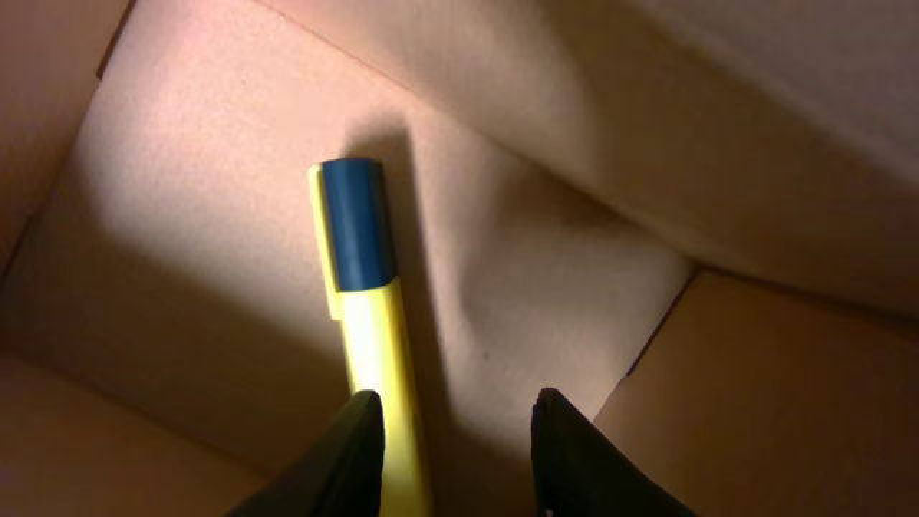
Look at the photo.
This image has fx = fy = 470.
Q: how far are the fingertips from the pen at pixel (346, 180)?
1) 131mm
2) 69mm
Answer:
2) 69mm
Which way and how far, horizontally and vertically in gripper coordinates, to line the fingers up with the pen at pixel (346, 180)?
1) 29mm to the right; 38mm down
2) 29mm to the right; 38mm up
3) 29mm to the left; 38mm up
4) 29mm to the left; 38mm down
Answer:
3) 29mm to the left; 38mm up
